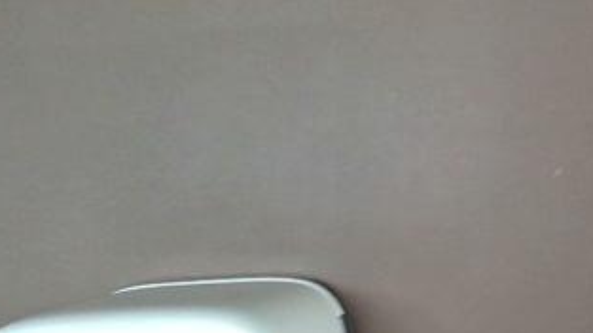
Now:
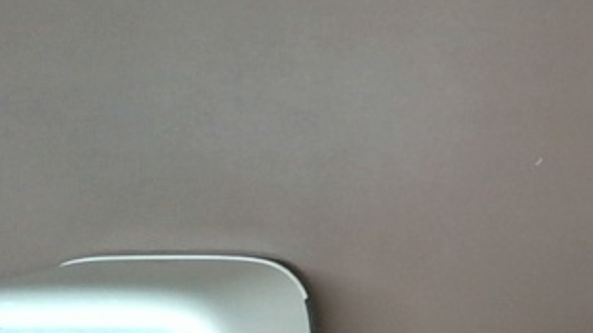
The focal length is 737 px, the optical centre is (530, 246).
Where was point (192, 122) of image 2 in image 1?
[229, 153]
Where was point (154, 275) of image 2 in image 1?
[198, 297]
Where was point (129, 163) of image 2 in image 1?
[172, 195]
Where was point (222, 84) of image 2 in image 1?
[255, 116]
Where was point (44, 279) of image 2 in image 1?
[98, 305]
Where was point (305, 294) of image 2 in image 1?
[342, 310]
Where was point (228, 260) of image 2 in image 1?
[266, 281]
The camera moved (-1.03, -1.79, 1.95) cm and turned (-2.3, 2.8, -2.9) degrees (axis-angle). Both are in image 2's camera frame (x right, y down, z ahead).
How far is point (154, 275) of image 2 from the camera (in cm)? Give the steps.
In image 1: (198, 297)
Lens distortion: small
Corrected for the turn = (198, 297) rotated by (2.3, -2.8, 2.9) degrees = (153, 250)
Parallax in y = 250 - 275 = -25 px
Pixels from centre = 250 - 246 = 4 px
Depth = (focal length · move down - pixels from centre · move ahead) / parallax = (737 · (-1.79) - 4 · 1.95) / (-25) = (-1319.23 - 7.8) / (-25) = -1327.03 / (-25) = 53.1 cm
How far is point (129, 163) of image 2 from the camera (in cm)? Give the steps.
In image 1: (172, 195)
Lens distortion: small
Corrected for the turn = (172, 195) rotated by (2.3, -2.8, 2.9) degrees = (129, 144)
Parallax in y = 144 - 163 = -19 px
Pixels from centre = 144 - 246 = -102 px
Depth = (focal length · move down - pixels from centre · move ahead) / parallax = (737 · (-1.79) - (-102) · 1.95) / (-19) = (-1319.23 - (-198.9)) / (-19) = -1120.33 / (-19) = 59.0 cm
